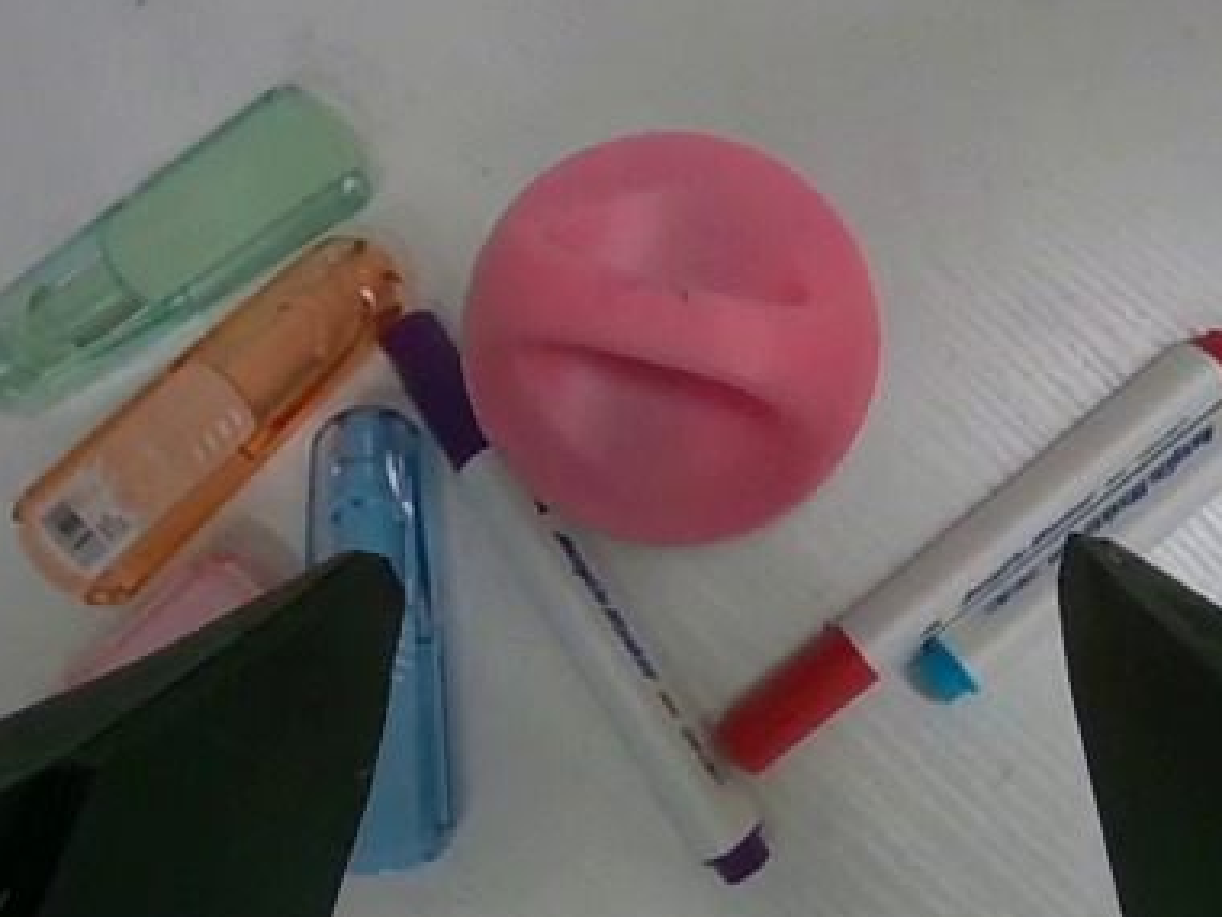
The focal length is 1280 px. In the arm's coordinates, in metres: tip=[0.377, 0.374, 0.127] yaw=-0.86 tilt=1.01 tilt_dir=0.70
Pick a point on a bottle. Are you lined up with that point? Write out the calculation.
Bottle: at (146, 477)
Going straight down, the gripper lands at: (727, 572)
Offset right in the image ≈ -0.107 m
Offset up in the image ≈ 0.020 m
Image right, in the arm's axes = (cos(yaw), sin(yaw)) = (cos(-0.86), sin(-0.86)) = (0.652, -0.758)
Image up, in the arm's axes = (-sin(yaw), cos(yaw)) = (0.758, 0.652)
Move = offset right × image right + offset up × image up = -0.107 × (0.652, -0.758) + 0.020 × (0.758, 0.652) = (-0.055, 0.094) m
New position = tip + move = (0.377, 0.374) + (-0.055, 0.094) = (0.322, 0.468) m
Length of the move = √((-0.055)² + 0.094²) = 0.109 m
Lined up (within 0.02 m)? 0.109 ≥ 0.02, so no
